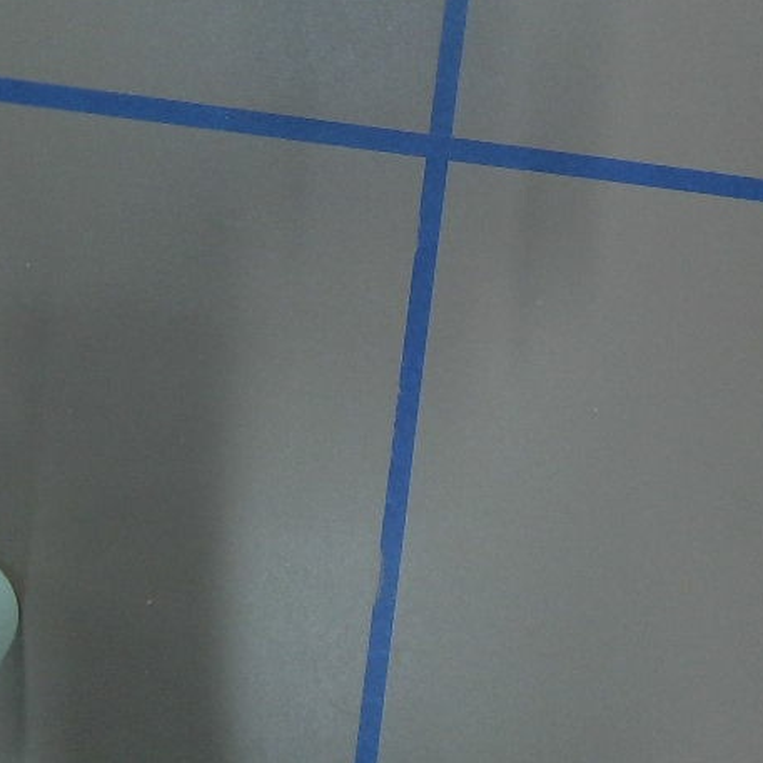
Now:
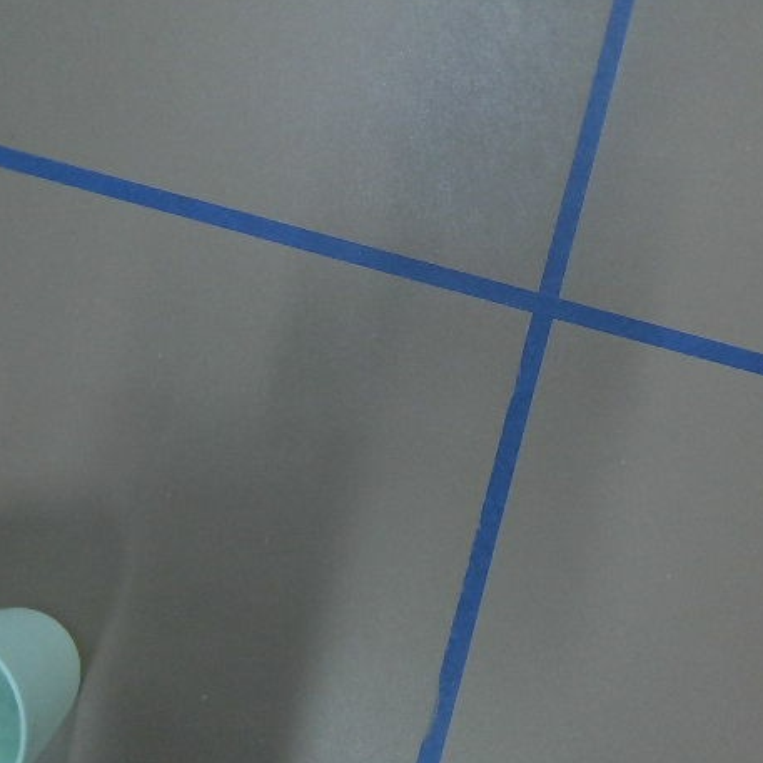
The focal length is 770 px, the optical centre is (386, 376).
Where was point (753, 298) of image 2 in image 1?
[657, 107]
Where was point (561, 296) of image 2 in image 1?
[454, 134]
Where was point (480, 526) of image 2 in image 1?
[400, 391]
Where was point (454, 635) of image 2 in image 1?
[390, 501]
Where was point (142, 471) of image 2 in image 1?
[36, 390]
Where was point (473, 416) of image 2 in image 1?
[377, 279]
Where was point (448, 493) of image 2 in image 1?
[362, 362]
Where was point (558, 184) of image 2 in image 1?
[435, 7]
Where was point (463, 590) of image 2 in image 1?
[392, 457]
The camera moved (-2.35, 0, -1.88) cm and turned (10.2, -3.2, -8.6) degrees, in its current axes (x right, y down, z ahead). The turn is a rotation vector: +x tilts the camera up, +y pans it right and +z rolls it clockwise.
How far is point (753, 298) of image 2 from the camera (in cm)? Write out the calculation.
Same point in image 1: (657, 107)
Lens distortion: small
With the camera's turn undone = (657, 107) rotated by (-10.2, 3.2, 8.6) degrees = (721, 294)
Disparity in x = 721 − 753 = -32 px
Pixels from centre = 721 − 386 = 335 px
Depth = (focal length × move right − pixels from centre × move ahead) / disparity = (770 × (-2.35) − 335 × (-1.88)) / (-32) = (-1809.5 − (-629.8)) / (-32) = -1179.7 / (-32) = 36.9 cm
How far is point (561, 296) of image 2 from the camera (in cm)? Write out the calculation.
Same point in image 1: (454, 134)
Lens distortion: small
With the camera's turn undone = (454, 134) rotated by (-10.2, 3.2, 8.6) degrees = (519, 292)
Disparity in x = 519 − 561 = -42 px
Pixels from centre = 519 − 386 = 133 px
Depth = (focal length × move right − pixels from centre × move ahead) / disparity = (770 × (-2.35) − 133 × (-1.88)) / (-42) = (-1809.5 − (-250.04)) / (-42) = -1559.46 / (-42) = 37.1 cm
